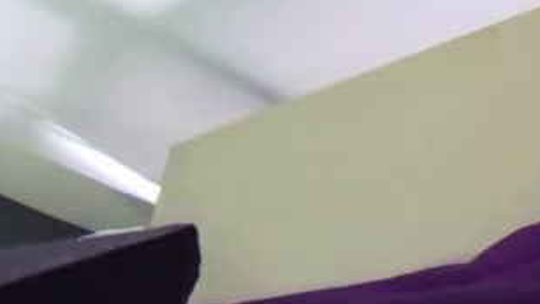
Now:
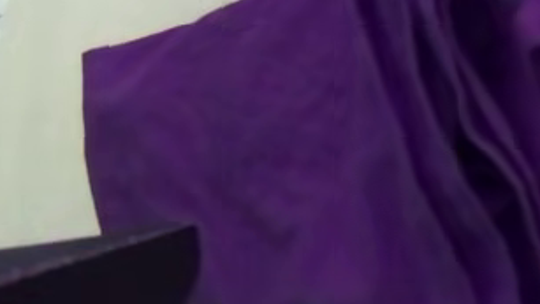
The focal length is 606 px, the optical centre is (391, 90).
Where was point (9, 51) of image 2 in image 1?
hidden
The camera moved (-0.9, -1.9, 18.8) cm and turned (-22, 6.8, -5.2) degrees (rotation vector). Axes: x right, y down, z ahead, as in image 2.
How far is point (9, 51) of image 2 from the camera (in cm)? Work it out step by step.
In image 1: hidden, so can't triangulate
Depth by eye ≈ 59.1 cm
